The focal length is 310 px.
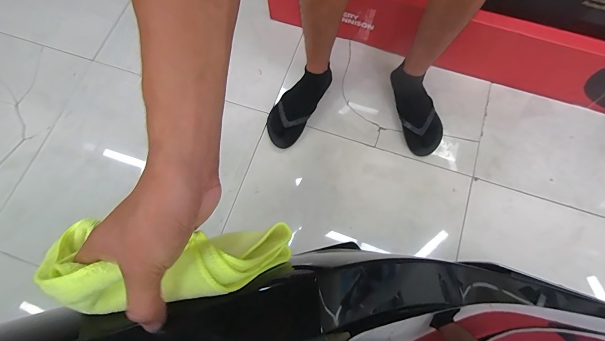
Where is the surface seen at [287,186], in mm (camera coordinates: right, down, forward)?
(-42, 43, 850)

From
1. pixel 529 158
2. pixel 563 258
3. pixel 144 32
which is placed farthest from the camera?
pixel 529 158

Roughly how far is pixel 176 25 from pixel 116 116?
895 mm

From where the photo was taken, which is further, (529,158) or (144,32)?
(529,158)

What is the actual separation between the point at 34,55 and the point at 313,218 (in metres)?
1.048

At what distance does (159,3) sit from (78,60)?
3.347ft

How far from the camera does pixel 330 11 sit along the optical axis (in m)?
0.635

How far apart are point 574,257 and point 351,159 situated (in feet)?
2.002

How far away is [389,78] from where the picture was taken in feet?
3.120

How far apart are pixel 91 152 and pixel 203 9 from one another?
89.3cm

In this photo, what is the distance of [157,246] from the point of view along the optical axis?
0.672 ft

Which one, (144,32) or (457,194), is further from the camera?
(457,194)

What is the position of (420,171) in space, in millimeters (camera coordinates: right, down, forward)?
(328, 3, 852)

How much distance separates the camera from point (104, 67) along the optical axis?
972mm

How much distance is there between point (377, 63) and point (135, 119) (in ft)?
2.549

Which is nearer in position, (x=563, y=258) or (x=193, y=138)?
(x=193, y=138)

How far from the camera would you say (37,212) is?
828 mm

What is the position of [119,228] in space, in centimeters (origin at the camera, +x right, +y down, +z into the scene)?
(-12.6, 4.0, 21.2)

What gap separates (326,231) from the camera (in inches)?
31.66

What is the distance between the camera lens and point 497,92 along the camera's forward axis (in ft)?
3.036

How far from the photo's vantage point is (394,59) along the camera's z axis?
961mm

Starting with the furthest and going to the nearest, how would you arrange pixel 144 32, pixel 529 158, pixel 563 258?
pixel 529 158
pixel 563 258
pixel 144 32

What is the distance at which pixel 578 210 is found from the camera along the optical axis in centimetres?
83.2
